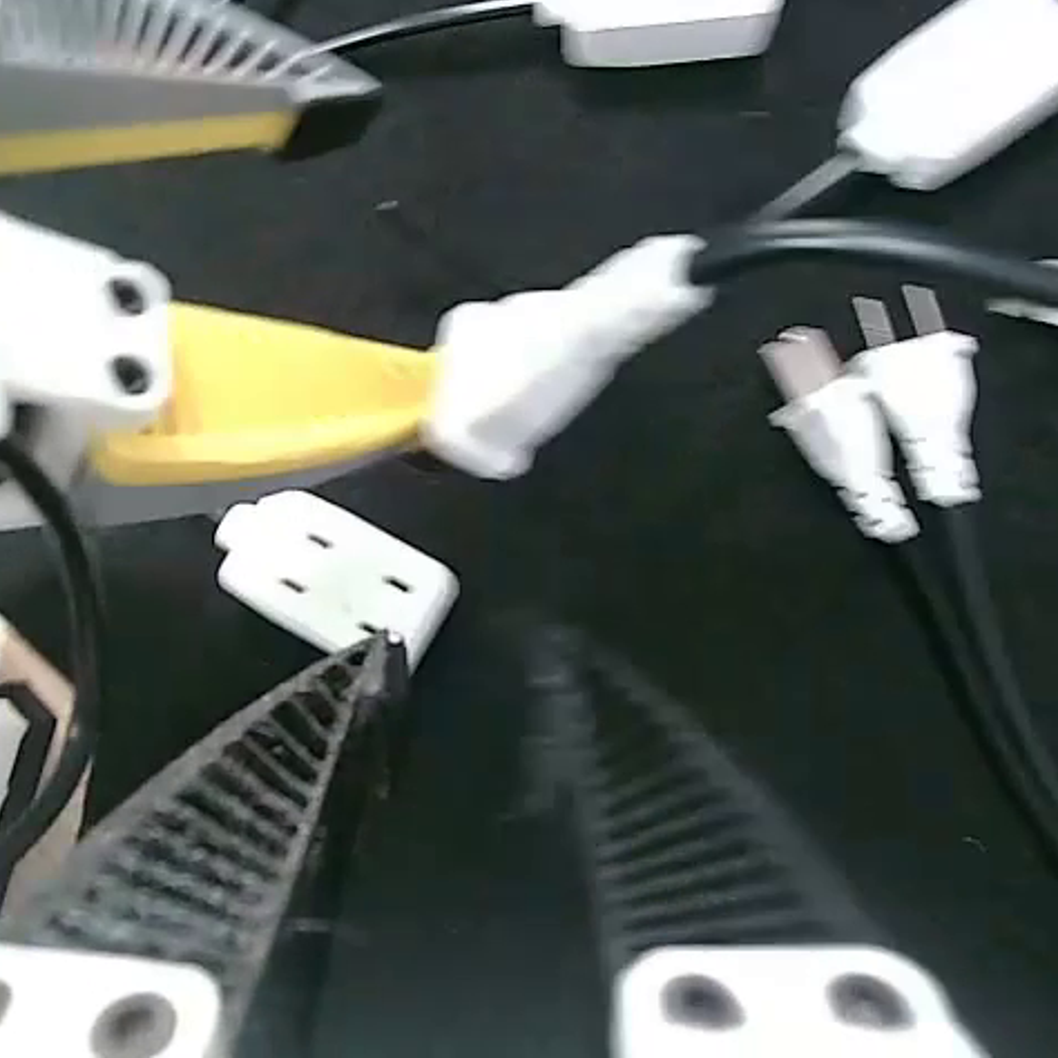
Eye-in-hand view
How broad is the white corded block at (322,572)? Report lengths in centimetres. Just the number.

3.1

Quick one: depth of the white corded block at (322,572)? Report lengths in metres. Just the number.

0.238

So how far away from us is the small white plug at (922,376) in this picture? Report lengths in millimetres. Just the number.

236

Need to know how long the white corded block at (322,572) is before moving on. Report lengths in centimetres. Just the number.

5.8

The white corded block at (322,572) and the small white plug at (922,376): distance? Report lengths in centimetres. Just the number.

14.8

